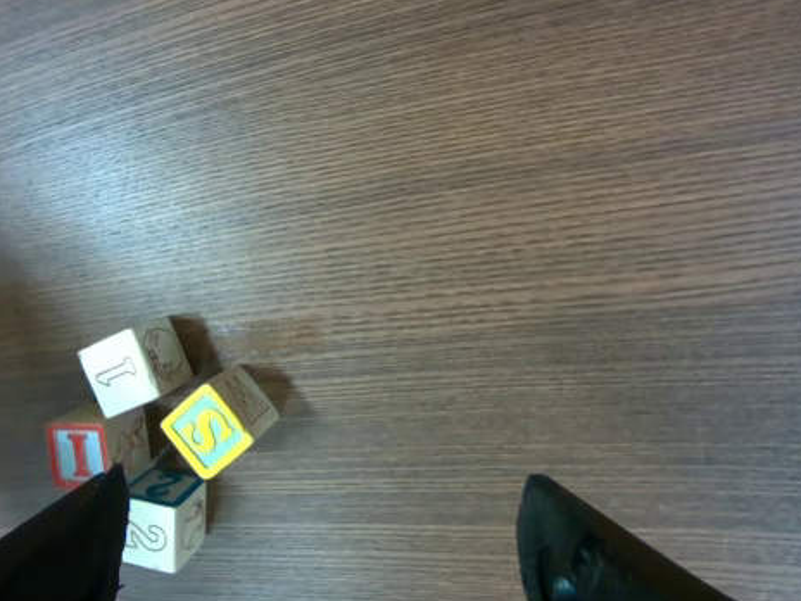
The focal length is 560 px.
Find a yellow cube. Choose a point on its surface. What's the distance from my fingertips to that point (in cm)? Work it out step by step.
Where the fingertips would meet: pixel (321, 501), depth ≈ 9.5 cm
Yellow cube: pixel (227, 415), depth ≈ 21.2 cm
Forward = object depth − fingertip depth = 21.2 − 9.5 = 11.7 cm
Right of the fingertips ≈ -3.6 cm
Down from the fingertips ≈ 1.0 cm
Total distance = √(forward² + right² + down²) = √(11.7² + (-3.6)² + 1.0²) = 12.3 cm
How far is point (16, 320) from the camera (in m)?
0.270
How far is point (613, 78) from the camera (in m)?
0.191
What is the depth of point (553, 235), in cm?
20.3
